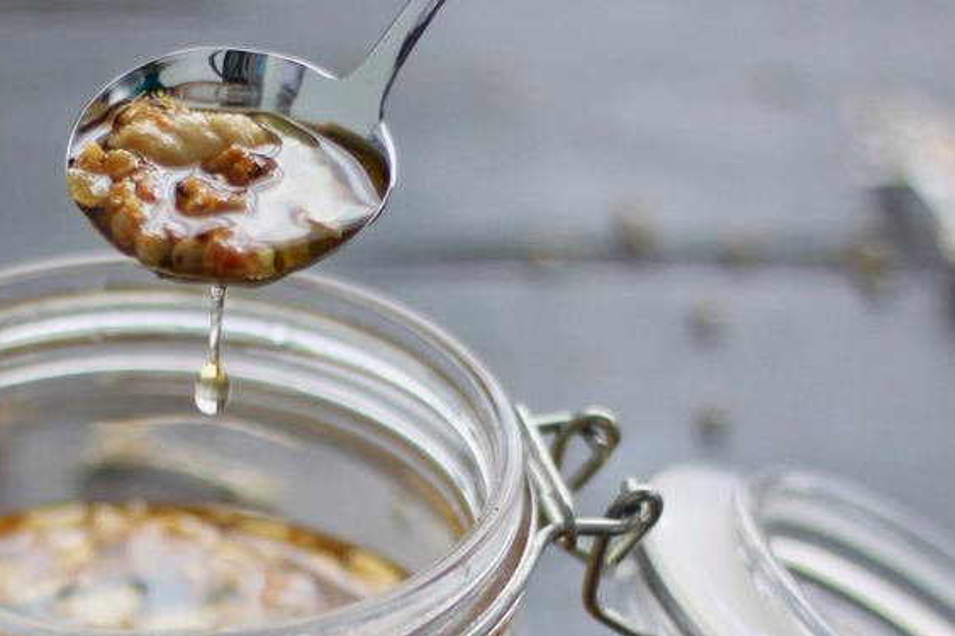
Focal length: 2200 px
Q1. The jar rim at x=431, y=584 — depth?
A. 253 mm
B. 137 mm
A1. A

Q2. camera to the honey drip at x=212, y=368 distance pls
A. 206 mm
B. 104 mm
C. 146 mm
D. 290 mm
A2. D

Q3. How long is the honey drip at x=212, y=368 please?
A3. 17 mm.

